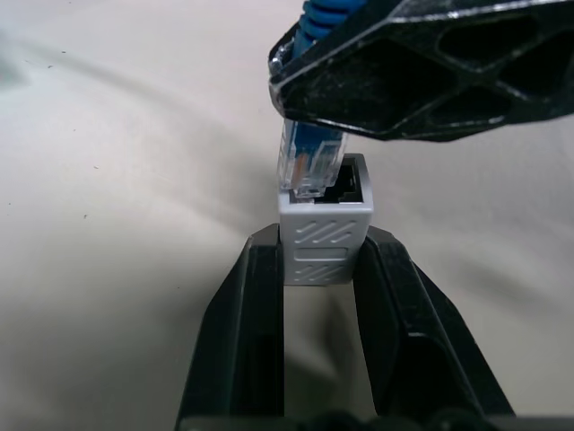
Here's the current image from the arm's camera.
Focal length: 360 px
Depth check: is the point at <118, 271> in front of the point at <246, 255> from the camera's point of view? (Y/N)
Answer: N
In this picture, how far from the camera is the point at <107, 281> in m?
Answer: 0.104
does the camera sit more than 0.06 meters from the point at <91, 218>
(Y/N)
Answer: Y
Range to the point at <151, 169> in m?
Answer: 0.133
Are the camera and the point at <221, 226> separated by more than 0.3 meters? (Y/N)
Answer: N
How far does the point at <368, 322> lie from the point of view of this shot in m?
Answer: 0.076
Calculate the distance from the point at <221, 226> to the point at <151, 169>. Answer in m.
Answer: 0.039
